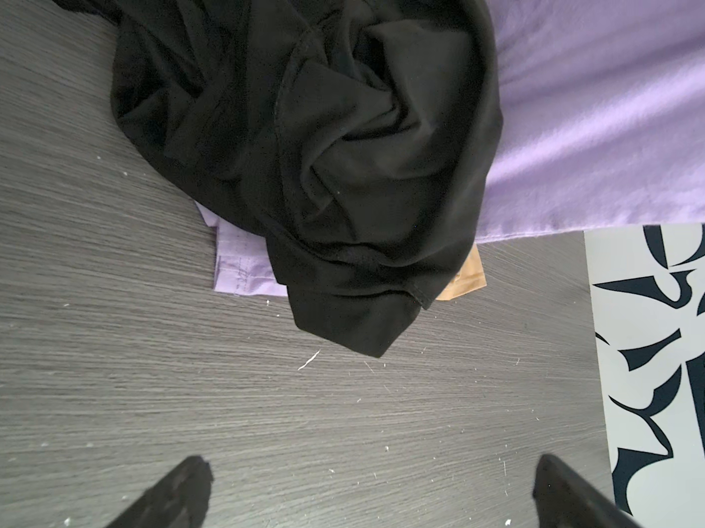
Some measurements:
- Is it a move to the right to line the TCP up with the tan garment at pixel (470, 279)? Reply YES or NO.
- YES
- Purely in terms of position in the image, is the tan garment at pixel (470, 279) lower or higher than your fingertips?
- Higher
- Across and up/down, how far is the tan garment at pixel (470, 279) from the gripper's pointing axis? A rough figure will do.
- 14 centimeters right / 10 centimeters down
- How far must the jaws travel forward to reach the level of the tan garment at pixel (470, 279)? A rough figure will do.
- About 33 centimeters
